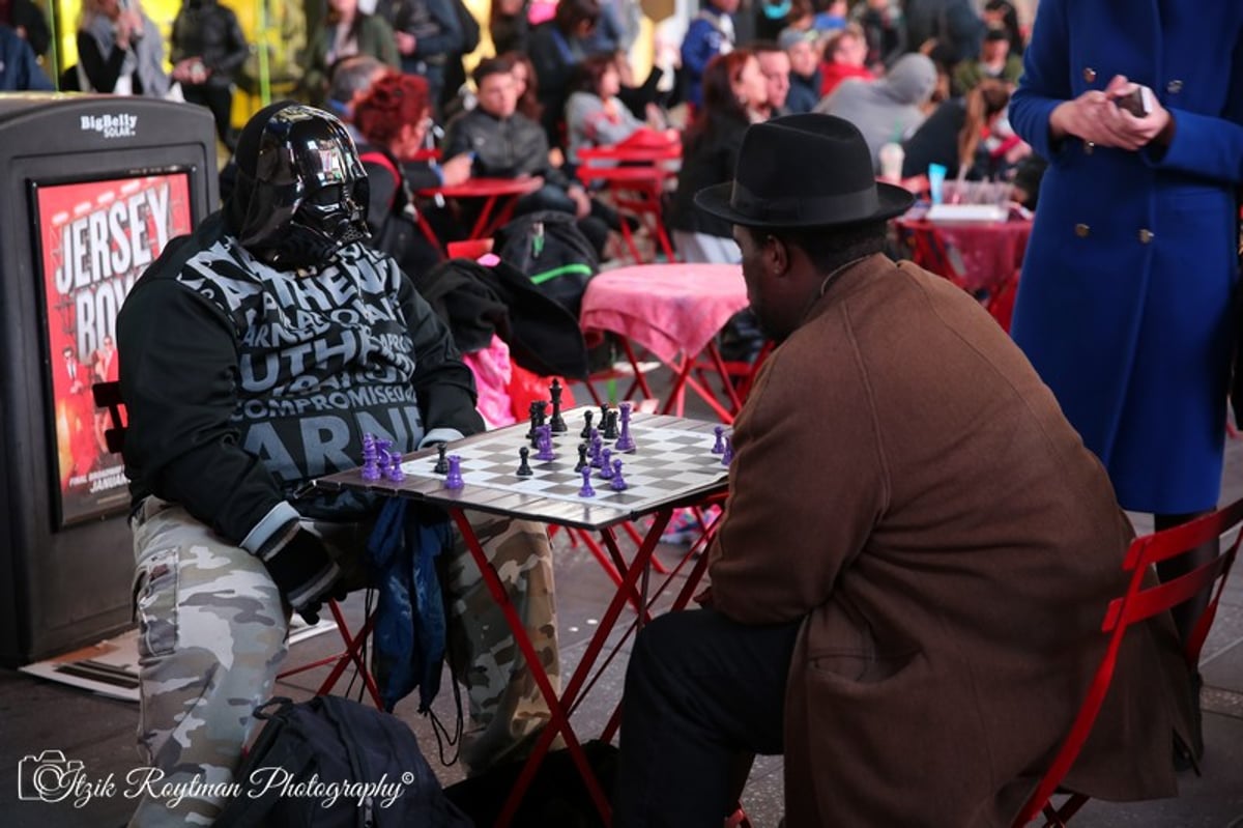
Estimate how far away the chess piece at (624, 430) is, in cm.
338.1
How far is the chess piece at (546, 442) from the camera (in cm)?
330.3
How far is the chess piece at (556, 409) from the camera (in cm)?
355.3
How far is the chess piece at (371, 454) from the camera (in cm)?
315.8
